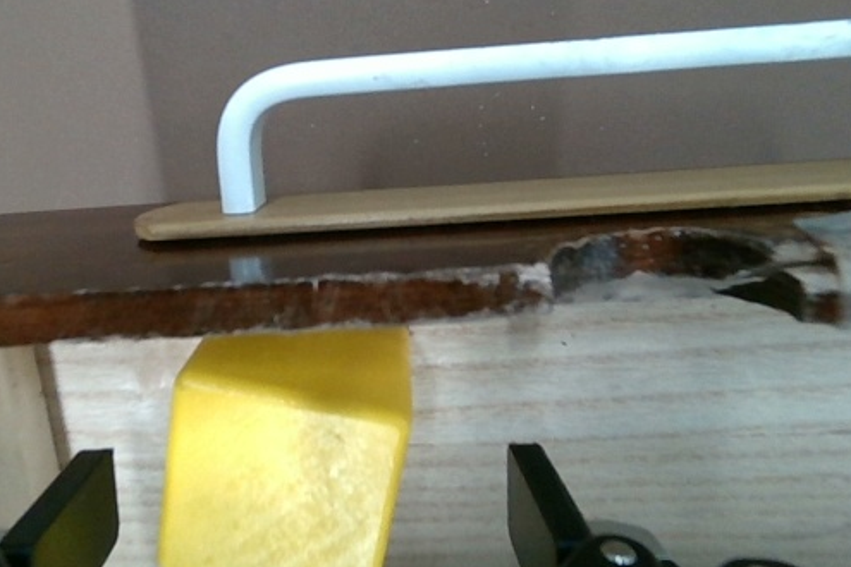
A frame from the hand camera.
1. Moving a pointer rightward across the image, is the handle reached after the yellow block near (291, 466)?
yes
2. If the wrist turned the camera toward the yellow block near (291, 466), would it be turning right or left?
left
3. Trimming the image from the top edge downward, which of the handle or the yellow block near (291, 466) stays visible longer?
the yellow block
